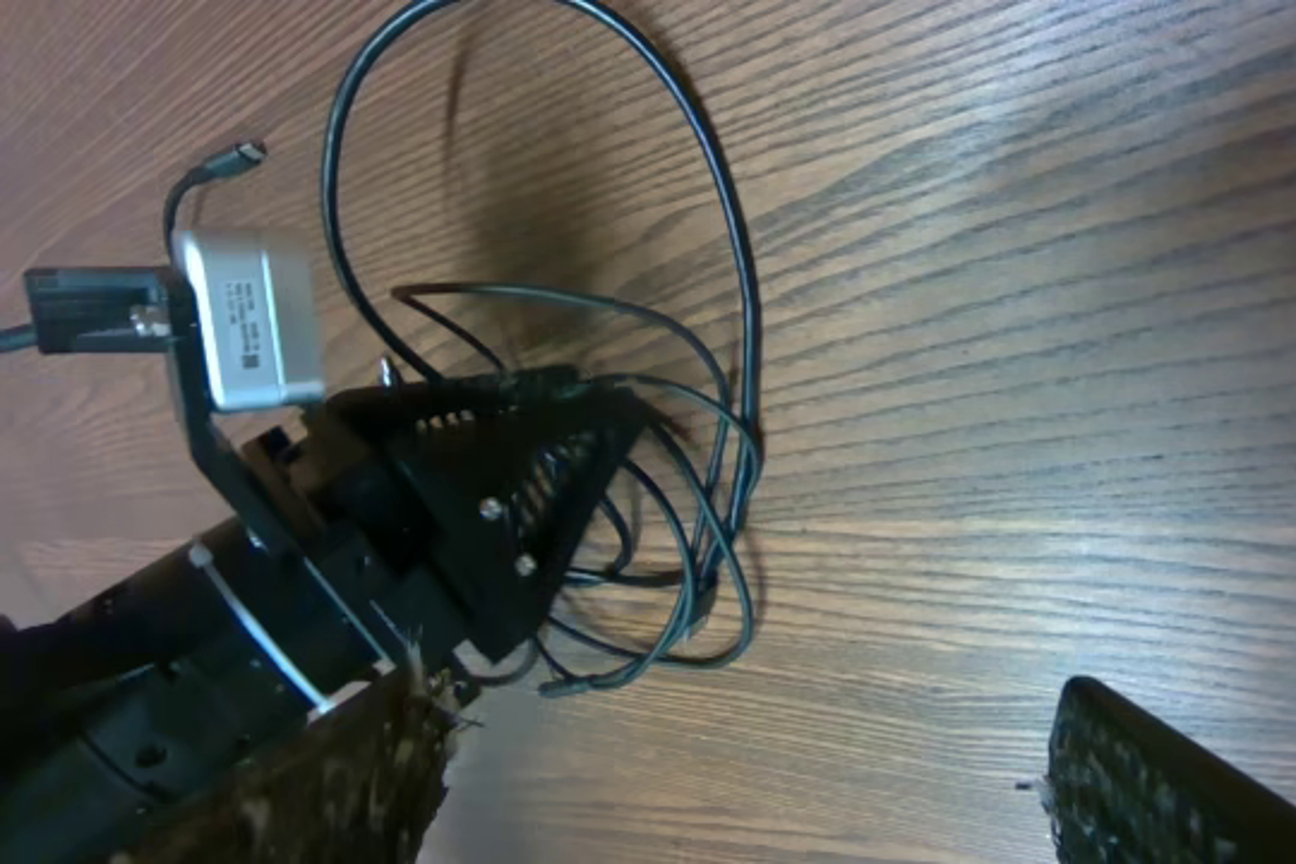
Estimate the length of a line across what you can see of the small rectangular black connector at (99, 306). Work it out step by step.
True span ≈ 1.8 cm
Edge pixels: (99, 269), (101, 351)
Apparent span = √((101 − 99)² + (351 − 269)²) = 82 px
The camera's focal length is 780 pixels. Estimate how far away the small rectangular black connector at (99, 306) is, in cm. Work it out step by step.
Distance from the camera = focal length × true span ÷ apparent span = 780 × 1.8 ÷ 82 = 17.1 cm
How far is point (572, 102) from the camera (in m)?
0.26
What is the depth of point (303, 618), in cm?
19.6
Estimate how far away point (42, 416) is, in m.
0.60
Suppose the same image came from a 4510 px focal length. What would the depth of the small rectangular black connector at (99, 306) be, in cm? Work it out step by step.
Distance from the camera = focal length × true span ÷ apparent span = 4510 × 1.8 ÷ 82 = 99.0 cm
